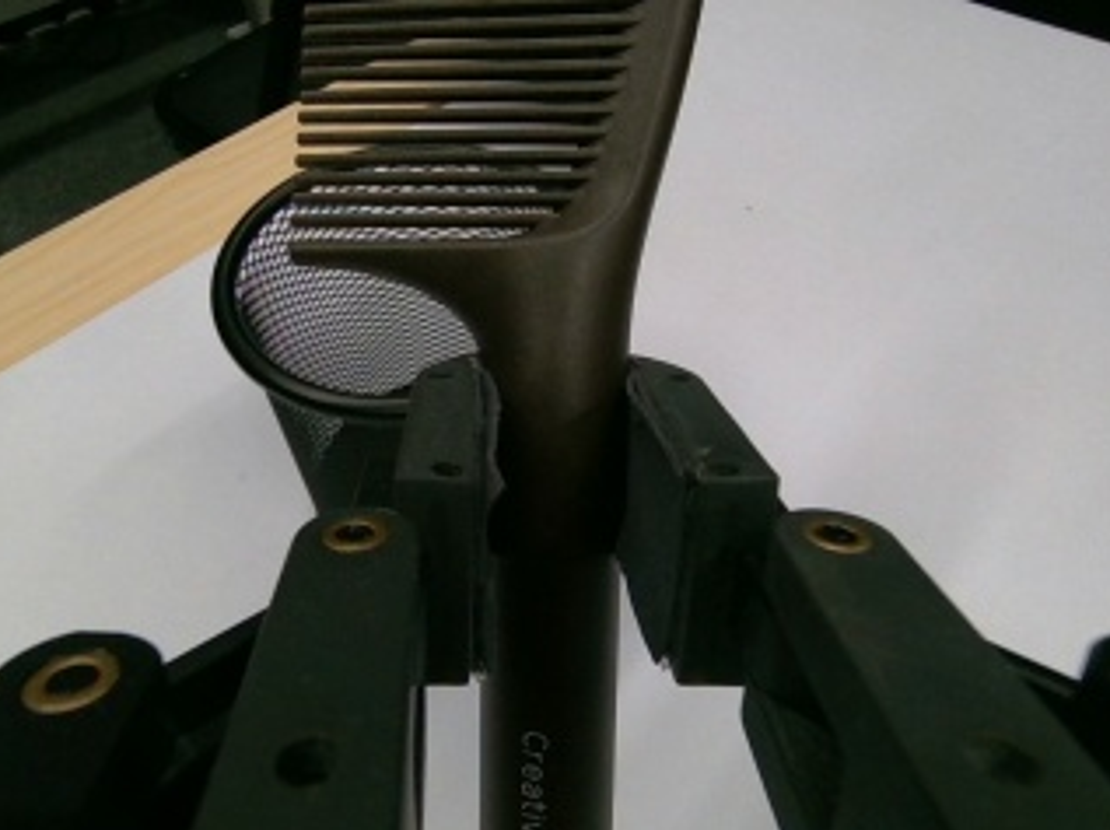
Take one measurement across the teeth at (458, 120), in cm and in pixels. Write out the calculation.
Physical span ≈ 3.8 cm
Edges: (302, 120), (607, 120)
Span in the image = 607 - 302 = 305 px
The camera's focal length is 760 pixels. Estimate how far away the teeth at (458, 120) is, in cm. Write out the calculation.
Depth = focal length × physical span / span in the image = 760 × 3.8 / 305 = 9.5 cm
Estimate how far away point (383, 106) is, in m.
0.094
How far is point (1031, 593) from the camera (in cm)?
22.3
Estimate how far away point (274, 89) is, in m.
0.562
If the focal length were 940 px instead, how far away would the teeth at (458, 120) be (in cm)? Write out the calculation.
Depth = focal length × physical span / span in the image = 940 × 3.8 / 305 = 11.7 cm
